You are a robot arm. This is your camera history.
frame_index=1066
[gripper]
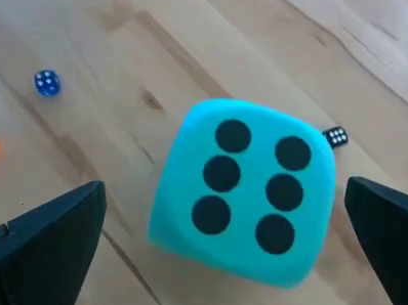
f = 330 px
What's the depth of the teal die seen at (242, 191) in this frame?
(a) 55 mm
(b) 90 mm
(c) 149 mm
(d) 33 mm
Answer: c
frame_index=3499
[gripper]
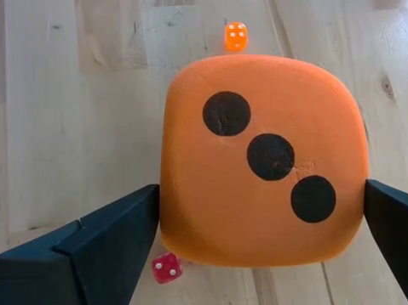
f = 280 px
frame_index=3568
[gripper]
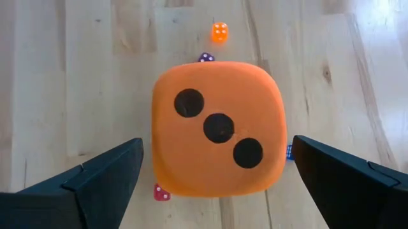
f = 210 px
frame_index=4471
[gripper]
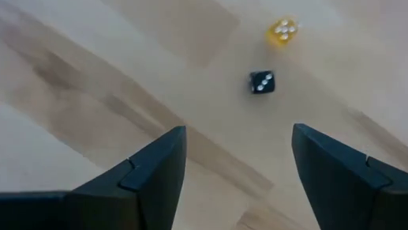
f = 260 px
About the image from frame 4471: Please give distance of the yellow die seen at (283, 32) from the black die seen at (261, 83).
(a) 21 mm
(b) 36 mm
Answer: b
